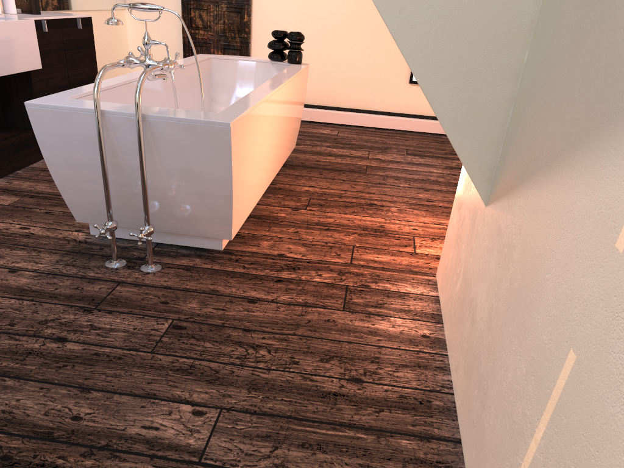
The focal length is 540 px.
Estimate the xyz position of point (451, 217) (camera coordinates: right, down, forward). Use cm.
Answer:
(58, -16, 226)

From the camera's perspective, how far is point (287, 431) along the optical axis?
1527 mm

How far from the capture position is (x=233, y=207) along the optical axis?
225 centimetres

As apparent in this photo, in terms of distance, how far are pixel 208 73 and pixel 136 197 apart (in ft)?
6.14

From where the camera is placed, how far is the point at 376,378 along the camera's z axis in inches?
69.4

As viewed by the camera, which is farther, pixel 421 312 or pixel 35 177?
pixel 35 177

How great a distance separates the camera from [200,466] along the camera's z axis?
140 centimetres

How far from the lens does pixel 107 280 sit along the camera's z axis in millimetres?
2194

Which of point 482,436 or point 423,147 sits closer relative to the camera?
point 482,436

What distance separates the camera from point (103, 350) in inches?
70.3

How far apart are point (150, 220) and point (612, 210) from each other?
1.78 m

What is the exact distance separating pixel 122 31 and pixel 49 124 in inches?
141

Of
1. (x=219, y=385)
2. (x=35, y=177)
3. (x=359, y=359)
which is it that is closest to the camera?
(x=219, y=385)

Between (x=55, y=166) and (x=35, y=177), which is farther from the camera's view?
(x=35, y=177)

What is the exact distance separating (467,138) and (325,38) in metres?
3.89

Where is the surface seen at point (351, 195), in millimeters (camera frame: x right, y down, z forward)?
(247, -370, 3346)

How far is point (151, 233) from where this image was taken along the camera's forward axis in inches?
86.8

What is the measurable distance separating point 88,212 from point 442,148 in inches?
124

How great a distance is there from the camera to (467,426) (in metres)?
1.50

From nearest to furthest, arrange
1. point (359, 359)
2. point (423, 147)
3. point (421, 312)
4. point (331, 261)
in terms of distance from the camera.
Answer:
1. point (359, 359)
2. point (421, 312)
3. point (331, 261)
4. point (423, 147)

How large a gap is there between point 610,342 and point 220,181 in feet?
5.43

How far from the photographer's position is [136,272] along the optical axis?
2.28 m

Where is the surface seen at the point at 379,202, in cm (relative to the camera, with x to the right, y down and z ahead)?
(41, -33, 328)
